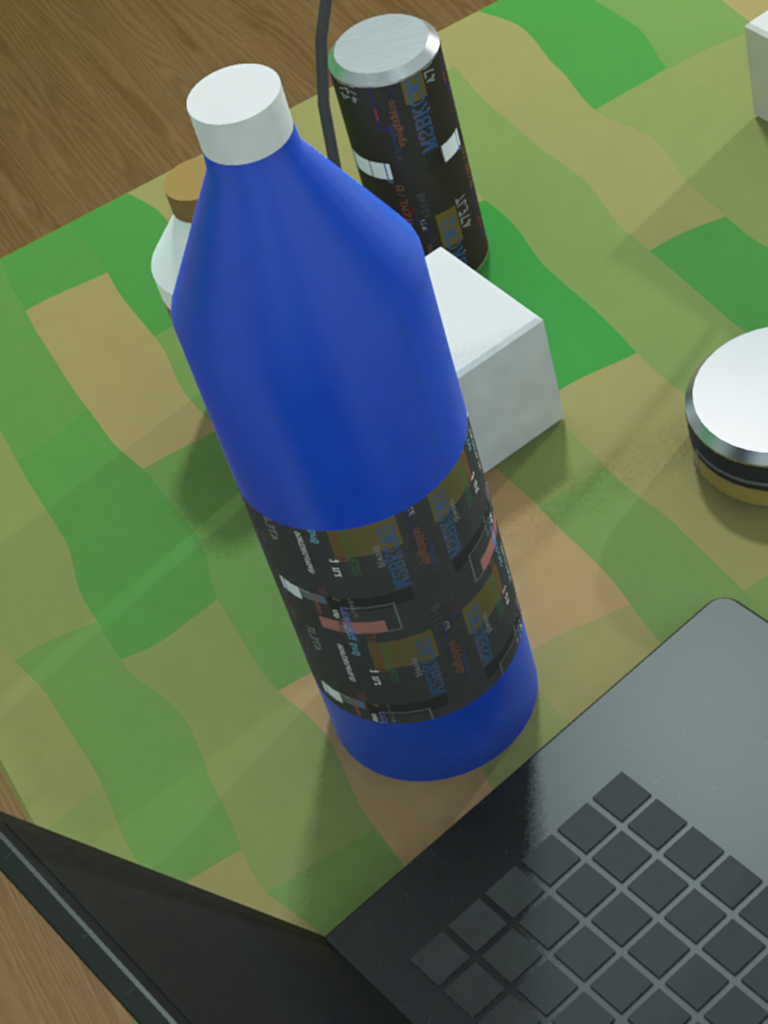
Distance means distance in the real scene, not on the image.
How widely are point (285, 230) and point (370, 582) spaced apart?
0.148 meters

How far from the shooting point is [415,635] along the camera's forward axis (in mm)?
764

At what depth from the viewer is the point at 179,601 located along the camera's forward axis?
0.927 meters

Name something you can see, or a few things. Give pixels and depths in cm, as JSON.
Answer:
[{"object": "bottle", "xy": [349, 441], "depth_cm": 68.9}]

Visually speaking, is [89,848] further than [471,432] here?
No

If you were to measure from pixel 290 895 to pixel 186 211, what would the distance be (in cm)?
30.2

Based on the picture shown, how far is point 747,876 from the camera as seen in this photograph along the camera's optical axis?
755mm

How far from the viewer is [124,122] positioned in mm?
2644

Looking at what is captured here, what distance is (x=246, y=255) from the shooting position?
0.652 meters

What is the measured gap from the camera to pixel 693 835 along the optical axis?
772 mm

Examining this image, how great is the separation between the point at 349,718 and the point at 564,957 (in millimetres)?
131

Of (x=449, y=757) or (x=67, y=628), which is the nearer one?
(x=449, y=757)

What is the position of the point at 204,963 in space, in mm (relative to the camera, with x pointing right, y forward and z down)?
(-55, 626, 137)

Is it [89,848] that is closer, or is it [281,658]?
[89,848]

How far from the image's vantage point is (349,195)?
66.4 centimetres

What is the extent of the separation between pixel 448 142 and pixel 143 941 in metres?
0.485

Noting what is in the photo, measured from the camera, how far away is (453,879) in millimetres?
783

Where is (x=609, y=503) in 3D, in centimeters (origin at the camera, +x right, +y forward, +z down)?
(10.0, 91.0, -0.4)
